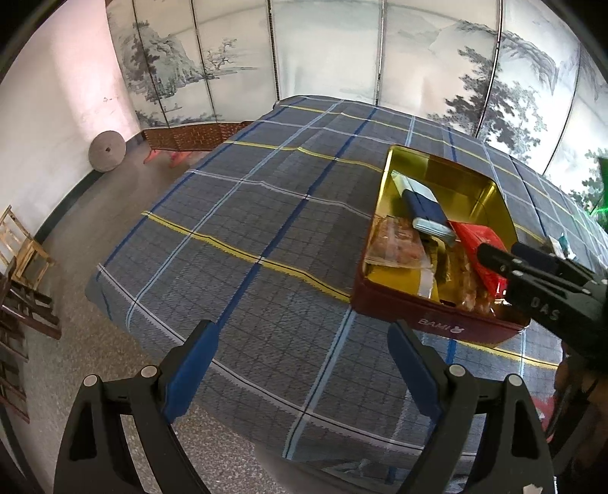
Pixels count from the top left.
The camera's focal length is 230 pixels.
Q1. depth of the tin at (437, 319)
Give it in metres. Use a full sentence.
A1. The tin at (437, 319) appears at a camera distance of 0.162 metres.

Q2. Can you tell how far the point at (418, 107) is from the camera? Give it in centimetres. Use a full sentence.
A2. The camera is separated from the point at (418, 107) by 80.6 centimetres.

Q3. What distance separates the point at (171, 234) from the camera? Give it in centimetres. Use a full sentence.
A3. Looking through the camera, the point at (171, 234) is about 26.5 centimetres away.

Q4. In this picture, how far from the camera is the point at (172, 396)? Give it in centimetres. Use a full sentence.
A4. Relative to the camera, the point at (172, 396) sits at a depth of 5.8 centimetres.

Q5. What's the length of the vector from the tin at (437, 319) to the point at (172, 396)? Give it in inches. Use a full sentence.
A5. The actual distance between the tin at (437, 319) and the point at (172, 396) is close to 7.2 inches.

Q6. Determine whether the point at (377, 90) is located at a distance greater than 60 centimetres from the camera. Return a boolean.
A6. True

